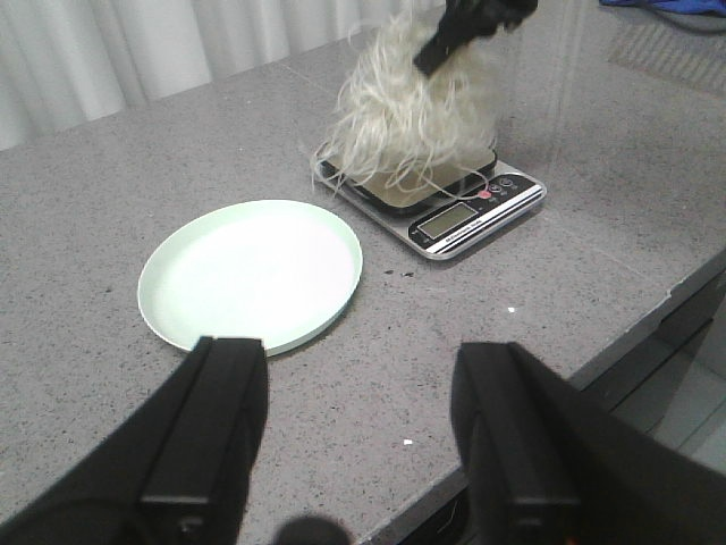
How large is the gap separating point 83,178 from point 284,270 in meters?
0.30

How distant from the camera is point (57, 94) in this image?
2.354ft

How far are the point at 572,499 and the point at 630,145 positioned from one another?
0.60 meters

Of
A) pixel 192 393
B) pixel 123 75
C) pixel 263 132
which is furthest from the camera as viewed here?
pixel 123 75

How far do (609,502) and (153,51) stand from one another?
0.80 meters

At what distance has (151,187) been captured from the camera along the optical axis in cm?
59.8

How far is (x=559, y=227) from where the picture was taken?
0.50 m

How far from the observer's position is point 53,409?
1.290 feet

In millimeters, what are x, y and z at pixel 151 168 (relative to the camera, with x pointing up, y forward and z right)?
(88, 629, -239)

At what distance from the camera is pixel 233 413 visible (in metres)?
0.09

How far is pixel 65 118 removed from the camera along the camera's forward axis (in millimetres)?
732

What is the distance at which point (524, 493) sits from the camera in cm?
7.7

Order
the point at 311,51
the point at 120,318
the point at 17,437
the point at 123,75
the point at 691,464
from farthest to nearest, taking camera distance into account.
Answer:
the point at 311,51
the point at 123,75
the point at 120,318
the point at 17,437
the point at 691,464

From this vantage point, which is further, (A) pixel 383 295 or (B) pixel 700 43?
(B) pixel 700 43

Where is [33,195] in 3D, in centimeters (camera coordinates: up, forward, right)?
(5.5, 60.3, -35.5)

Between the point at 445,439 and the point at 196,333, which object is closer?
the point at 445,439

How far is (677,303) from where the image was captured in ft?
1.50

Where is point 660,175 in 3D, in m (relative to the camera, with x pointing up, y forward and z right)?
(0.071, 0.553, 0.293)

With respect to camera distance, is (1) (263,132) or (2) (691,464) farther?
(1) (263,132)

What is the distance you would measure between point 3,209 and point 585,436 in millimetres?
656

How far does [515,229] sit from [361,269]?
0.510ft

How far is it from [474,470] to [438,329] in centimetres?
33.0

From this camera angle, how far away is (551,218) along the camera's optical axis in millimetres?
514
